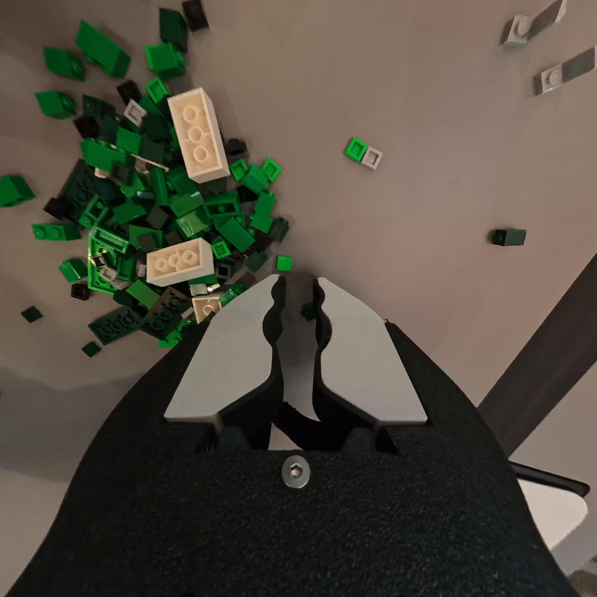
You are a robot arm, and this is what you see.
What is the direct line distance between the spot at <460, 226> and the small bright green tile at pixel <284, 263>? Roughly is fine. Reply in plain English. About 10 centimetres apart.
Find the distance between the grey tile at pixel <363, 155> and the dark green brick at pixel <508, 237>. Roughly is fine. Reply in plain English. roughly 8 centimetres
Estimate the distance between the camera and the dark green brick at pixel <508, 237>. Roughly is fine. Reply in plain English. Approximately 13 centimetres.
Estimate the distance between the camera and the small bright green tile at pixel <284, 263>. Roughly is fine. Reply in plain English. Looks like 14 centimetres.
Can you tell if the grey tile at pixel <363, 155> is closer to the camera than the spot at <323, 420>? Answer yes or no. no
Give me the range from the camera to the spot at <460, 226>. Roughly is fine. Reply in plain English. Maybe 13 centimetres.
